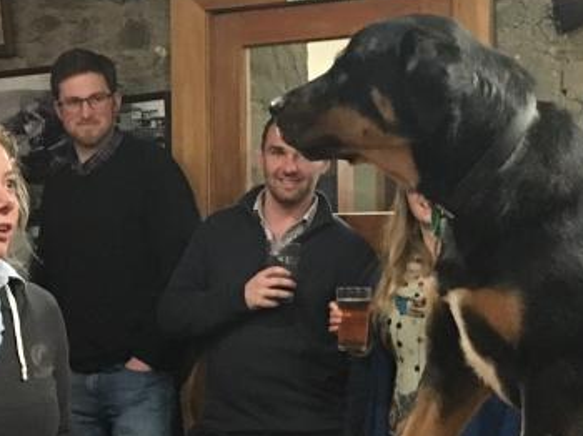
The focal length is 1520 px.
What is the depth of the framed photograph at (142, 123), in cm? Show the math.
Endpoints: (168, 91), (168, 149)
True span ≈ 18.6 cm
Apparent span = 149 - 91 = 58 px
Distance from the camera = focal length · true span / apparent span = 1520 · 18.6 / 58 = 487.4 cm
